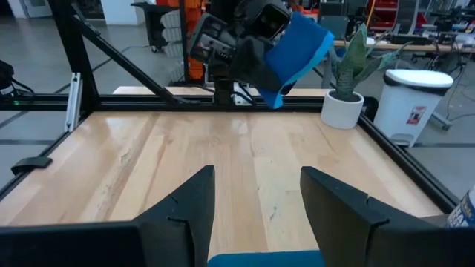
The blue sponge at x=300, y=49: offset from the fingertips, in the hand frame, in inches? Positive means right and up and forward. [+2.3, +2.0, +7.4]
